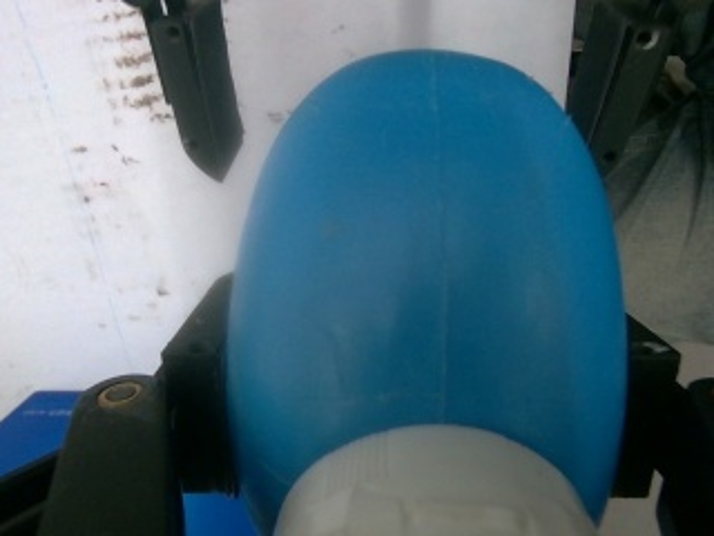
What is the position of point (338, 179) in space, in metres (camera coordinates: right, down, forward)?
(-0.003, -0.013, 0.072)

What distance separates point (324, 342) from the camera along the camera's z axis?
0.222 feet

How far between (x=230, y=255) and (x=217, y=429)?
0.248 m

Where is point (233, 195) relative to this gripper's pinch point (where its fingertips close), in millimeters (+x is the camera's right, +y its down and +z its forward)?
(-85, -53, 187)

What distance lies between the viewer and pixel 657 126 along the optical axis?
1.435 ft

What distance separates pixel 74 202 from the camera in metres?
0.309

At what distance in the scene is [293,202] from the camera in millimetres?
74

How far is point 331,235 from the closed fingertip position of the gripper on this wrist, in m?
0.047

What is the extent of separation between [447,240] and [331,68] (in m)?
0.228

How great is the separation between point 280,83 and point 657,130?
350 millimetres

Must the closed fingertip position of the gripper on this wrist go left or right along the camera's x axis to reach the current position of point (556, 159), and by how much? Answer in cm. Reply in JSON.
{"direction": "right", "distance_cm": 2.3}

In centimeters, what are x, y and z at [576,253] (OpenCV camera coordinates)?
(3.2, -0.2, 7.1)

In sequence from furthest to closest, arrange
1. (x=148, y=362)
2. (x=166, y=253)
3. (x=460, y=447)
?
(x=148, y=362) > (x=166, y=253) > (x=460, y=447)

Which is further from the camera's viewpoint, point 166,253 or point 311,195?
point 166,253

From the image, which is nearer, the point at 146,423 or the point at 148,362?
the point at 146,423

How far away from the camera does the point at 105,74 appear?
0.277 metres

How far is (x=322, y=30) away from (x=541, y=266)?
0.770ft

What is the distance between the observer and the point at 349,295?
68mm

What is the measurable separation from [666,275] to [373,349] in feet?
1.371

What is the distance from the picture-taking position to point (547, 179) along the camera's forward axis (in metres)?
0.073

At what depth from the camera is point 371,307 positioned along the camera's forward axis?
67 millimetres

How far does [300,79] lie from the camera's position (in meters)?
0.272

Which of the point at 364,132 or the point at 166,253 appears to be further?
the point at 166,253

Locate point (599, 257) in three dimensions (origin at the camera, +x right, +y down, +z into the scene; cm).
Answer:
(3.6, -0.1, 7.2)

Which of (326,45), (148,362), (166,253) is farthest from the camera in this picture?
(148,362)

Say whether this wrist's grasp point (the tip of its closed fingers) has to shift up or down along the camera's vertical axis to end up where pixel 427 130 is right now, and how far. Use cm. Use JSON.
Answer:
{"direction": "up", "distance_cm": 2.8}

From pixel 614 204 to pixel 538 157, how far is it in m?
0.397
